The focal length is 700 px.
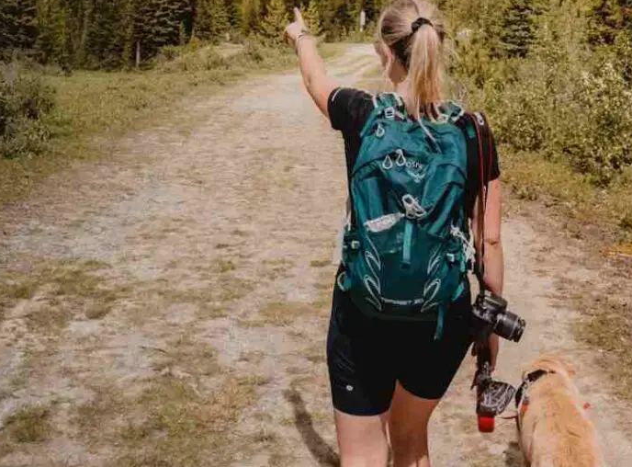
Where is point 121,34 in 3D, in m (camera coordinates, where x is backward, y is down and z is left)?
(-62.41, -17.27, 16.91)

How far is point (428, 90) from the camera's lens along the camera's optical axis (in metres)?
2.24

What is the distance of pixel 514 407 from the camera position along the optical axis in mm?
4476

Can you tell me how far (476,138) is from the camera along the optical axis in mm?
2301

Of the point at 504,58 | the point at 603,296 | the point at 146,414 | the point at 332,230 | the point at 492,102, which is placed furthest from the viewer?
the point at 504,58

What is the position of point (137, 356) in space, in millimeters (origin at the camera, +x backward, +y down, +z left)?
(-5191, 918, 1334)

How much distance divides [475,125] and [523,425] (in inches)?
72.4

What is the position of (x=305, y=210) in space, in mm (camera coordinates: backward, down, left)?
(-9160, -290, 136)

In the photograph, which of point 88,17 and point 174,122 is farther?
point 88,17

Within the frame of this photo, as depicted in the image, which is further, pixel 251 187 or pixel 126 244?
pixel 251 187

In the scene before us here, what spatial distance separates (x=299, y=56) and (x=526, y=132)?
10850 mm

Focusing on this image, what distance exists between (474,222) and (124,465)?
2558 mm

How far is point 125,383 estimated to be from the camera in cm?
480

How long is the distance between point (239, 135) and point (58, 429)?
10446 mm

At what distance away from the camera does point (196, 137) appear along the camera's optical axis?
1383 cm

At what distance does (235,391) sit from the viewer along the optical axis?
4.76 metres

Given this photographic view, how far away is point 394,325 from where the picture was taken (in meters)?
2.28

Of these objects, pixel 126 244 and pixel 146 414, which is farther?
pixel 126 244

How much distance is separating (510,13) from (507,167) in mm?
11230

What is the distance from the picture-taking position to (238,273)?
692 cm

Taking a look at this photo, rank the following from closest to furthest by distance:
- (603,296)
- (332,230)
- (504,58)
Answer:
(603,296)
(332,230)
(504,58)

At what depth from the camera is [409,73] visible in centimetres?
226

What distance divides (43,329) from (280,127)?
1022 centimetres
